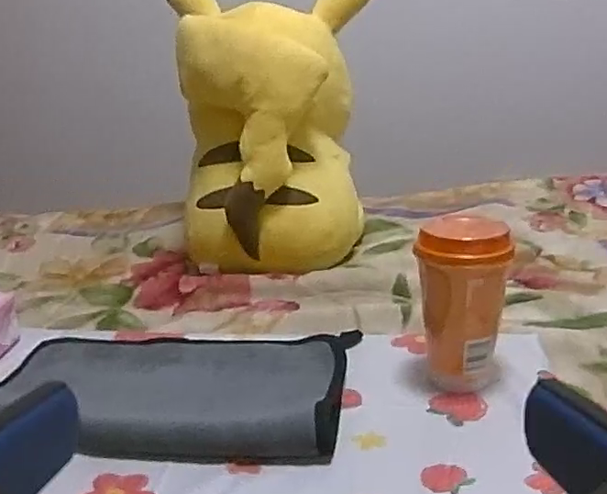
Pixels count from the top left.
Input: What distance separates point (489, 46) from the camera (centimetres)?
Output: 175.8 cm
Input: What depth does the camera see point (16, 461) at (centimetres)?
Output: 10.3 cm
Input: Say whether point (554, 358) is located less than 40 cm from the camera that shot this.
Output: no
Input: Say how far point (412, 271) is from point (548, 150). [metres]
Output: 1.166 m
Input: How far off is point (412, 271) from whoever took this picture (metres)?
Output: 0.854 m
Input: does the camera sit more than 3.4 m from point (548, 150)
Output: no
